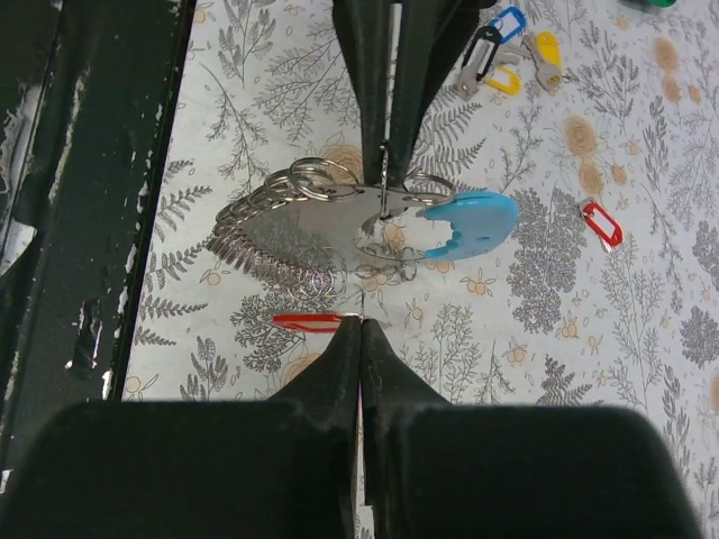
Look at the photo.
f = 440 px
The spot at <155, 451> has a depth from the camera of three centimetres.
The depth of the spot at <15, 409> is twenty-two centimetres.
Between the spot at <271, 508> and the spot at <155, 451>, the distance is one centimetre.
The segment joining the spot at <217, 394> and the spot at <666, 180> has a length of forty-six centimetres.
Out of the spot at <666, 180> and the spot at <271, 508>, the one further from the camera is the spot at <666, 180>.
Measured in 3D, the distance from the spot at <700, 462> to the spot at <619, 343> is fourteen centimetres.
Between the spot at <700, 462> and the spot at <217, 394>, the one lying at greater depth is the spot at <700, 462>.
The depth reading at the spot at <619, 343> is thirty-eight centimetres.
